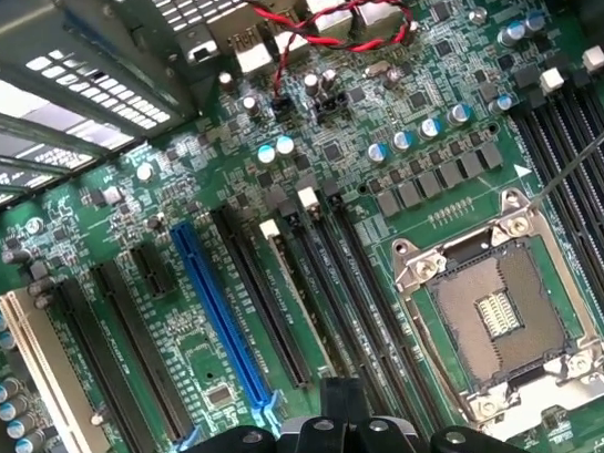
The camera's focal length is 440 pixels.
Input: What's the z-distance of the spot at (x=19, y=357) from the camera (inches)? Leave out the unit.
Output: 8.0
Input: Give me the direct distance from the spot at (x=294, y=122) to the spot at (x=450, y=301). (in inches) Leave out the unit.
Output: 4.3
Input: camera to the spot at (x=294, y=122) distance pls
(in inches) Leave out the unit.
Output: 8.0
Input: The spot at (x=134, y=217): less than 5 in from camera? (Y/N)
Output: N
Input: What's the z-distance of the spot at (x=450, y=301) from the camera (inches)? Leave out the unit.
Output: 7.9
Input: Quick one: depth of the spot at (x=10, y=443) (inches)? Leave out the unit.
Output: 8.1
